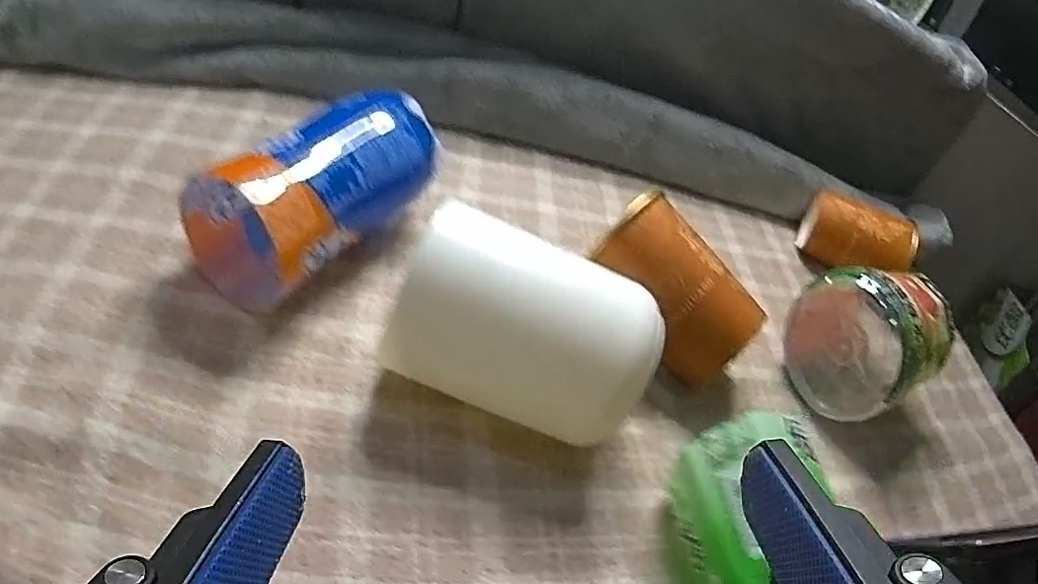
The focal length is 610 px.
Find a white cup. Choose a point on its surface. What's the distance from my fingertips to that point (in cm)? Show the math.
Where the fingertips would meet: at (523, 438), depth ≈ 13.1 cm
White cup: at (505, 320), depth ≈ 20.8 cm
Forward = object depth − fingertip depth = 20.8 − 13.1 = 7.7 cm
Right of the fingertips ≈ -0.7 cm
Down from the fingertips ≈ -2.1 cm
Total distance = √(forward² + right² + down²) = √(7.7² + (-0.7)² + (-2.1)²) = 8.0 cm
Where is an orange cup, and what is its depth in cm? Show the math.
Pixel: (708, 311)
Edges: (618, 223), (731, 359)
Size in the image = √((731 − 618)² + (359 − 223)²) = 177 px
Physical size ≈ 8.2 cm
Depth = focal length × physical size / size in the image = 610 × 8.2 / 177 = 28.3 cm
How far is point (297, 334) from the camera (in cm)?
24.4
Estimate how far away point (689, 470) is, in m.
0.21
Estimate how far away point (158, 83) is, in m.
0.33
